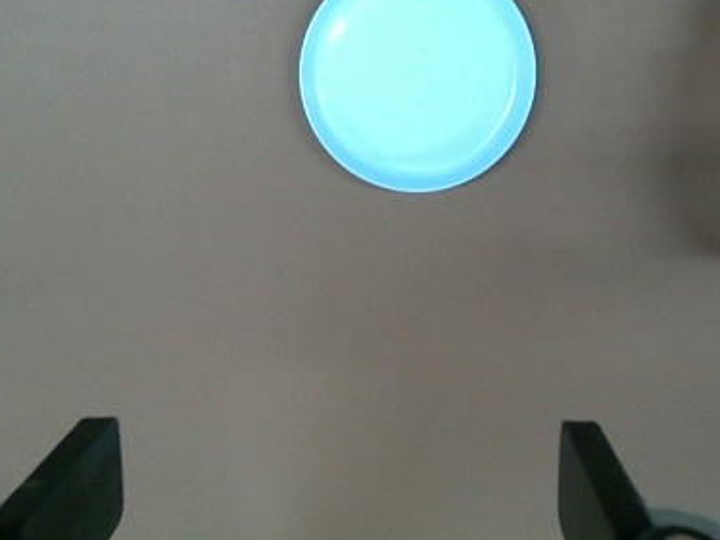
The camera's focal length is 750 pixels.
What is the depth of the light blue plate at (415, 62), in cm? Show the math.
Real span ≈ 18.5 cm
Edges: (300, 73), (534, 73)
Apparent span = 534 - 300 = 234 px
Depth = focal length × real span / apparent span = 750 × 18.5 / 234 = 59.3 cm
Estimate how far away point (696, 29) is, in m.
0.59
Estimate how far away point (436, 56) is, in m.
0.59
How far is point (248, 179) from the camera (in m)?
0.62
